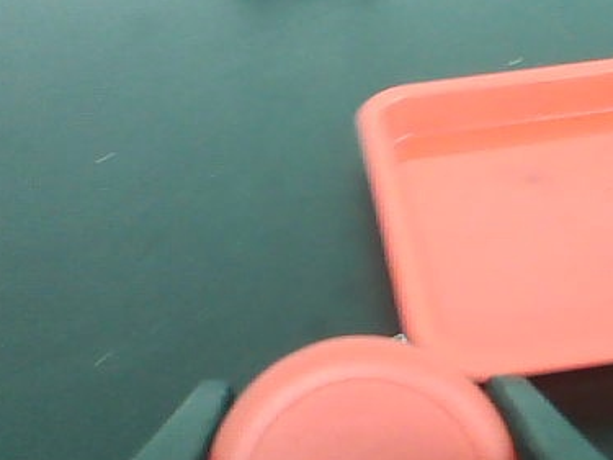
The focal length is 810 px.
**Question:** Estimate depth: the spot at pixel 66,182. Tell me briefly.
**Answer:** Roughly 59.1 centimeters.

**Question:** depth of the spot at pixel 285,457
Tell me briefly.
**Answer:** Close to 9.8 centimeters.

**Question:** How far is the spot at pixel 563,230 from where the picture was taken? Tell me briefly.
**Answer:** Maybe 49.3 centimeters.

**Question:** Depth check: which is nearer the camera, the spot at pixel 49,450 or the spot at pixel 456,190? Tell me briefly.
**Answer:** The spot at pixel 49,450 is the nearer one.

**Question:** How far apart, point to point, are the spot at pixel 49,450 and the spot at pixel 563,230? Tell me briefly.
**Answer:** Close to 31.8 centimeters.

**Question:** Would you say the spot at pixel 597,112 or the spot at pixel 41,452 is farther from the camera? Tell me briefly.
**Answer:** the spot at pixel 597,112

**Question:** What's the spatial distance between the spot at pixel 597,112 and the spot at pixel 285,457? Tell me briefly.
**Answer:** 53.9 centimeters

